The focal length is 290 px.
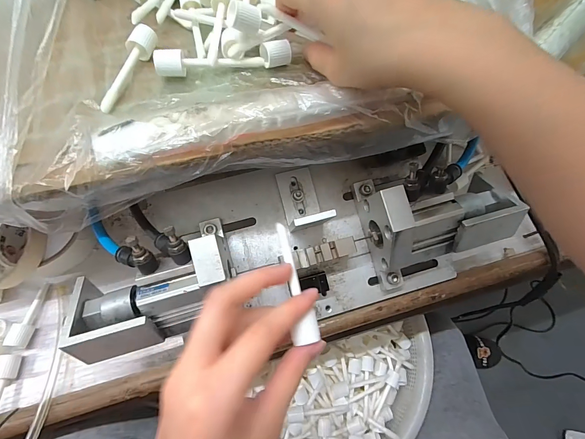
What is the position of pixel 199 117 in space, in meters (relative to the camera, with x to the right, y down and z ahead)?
(-0.064, -0.070, 0.201)

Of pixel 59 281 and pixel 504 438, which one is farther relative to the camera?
pixel 504 438

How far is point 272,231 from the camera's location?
29.3 cm

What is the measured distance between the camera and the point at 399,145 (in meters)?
0.23

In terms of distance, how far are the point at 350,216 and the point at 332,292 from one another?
0.08 meters

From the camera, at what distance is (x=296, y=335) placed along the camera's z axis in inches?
7.15

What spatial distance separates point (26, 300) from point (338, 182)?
1.157 feet

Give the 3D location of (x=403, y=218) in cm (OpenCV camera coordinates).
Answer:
(8.9, 0.0, 23.5)

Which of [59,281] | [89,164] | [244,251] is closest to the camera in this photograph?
[89,164]

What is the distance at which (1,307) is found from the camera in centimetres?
31.0

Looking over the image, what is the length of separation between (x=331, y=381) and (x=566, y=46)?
0.46 metres

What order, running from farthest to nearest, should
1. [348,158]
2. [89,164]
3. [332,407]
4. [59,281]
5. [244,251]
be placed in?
[332,407] > [59,281] > [244,251] > [348,158] > [89,164]

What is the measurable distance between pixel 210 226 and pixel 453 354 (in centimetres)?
43.9

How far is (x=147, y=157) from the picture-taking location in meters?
0.19

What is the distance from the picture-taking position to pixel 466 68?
147 mm

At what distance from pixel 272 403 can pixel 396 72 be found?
0.647 ft

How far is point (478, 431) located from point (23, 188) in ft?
1.81

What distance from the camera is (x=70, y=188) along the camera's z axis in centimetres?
19.2

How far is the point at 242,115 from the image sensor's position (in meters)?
0.19

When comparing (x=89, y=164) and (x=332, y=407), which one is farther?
(x=332, y=407)

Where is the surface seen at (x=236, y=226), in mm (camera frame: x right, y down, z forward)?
(-56, 7, 293)

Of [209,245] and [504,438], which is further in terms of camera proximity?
[504,438]

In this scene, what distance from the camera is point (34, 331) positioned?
0.972 ft
